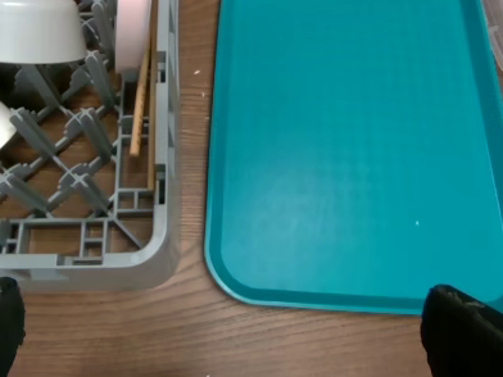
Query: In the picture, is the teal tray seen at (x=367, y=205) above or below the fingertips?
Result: above
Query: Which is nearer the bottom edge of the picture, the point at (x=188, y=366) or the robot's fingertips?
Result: the point at (x=188, y=366)
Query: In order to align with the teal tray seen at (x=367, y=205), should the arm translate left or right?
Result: right
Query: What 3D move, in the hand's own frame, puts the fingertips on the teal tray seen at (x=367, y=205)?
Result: 13.7 cm to the right, 14.7 cm down, 26.5 cm forward
